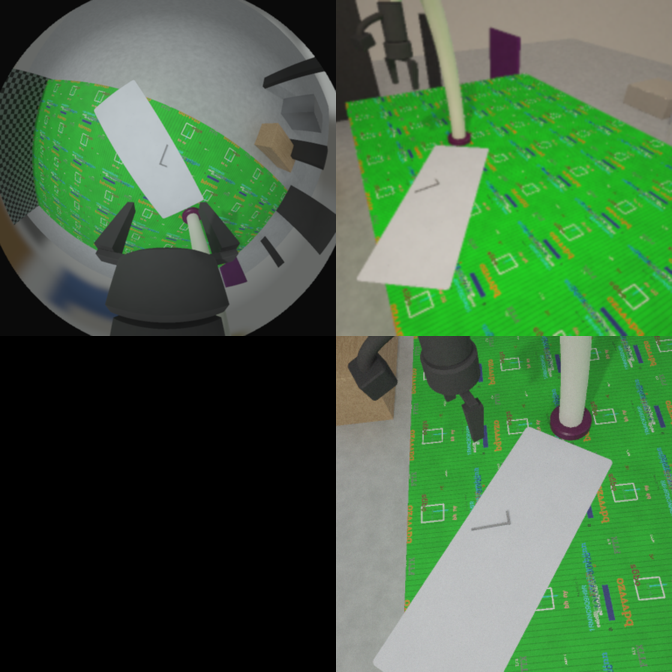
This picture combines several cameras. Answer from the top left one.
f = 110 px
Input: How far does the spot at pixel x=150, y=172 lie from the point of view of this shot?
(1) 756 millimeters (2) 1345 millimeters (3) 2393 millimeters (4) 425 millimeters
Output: (4)
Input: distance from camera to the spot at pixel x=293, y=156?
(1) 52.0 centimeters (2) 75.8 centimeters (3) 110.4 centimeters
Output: (2)
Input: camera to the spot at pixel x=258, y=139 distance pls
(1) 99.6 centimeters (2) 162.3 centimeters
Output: (1)
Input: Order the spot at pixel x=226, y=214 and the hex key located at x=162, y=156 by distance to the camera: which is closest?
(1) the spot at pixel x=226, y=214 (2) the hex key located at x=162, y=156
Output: (2)
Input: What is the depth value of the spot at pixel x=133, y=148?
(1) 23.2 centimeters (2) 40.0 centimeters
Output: (2)
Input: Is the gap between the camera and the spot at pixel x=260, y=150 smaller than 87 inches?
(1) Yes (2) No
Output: (1)
